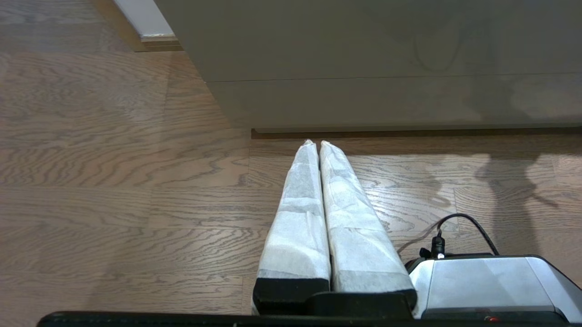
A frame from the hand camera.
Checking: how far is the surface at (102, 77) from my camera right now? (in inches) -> Approx. 42.0 inches
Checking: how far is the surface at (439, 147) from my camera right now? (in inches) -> Approx. 36.1 inches
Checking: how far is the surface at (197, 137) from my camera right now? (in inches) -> Approx. 38.4 inches
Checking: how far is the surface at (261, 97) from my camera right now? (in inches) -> Approx. 27.2 inches
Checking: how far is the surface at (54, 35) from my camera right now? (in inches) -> Approx. 44.9 inches
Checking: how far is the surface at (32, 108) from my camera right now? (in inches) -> Approx. 41.4 inches
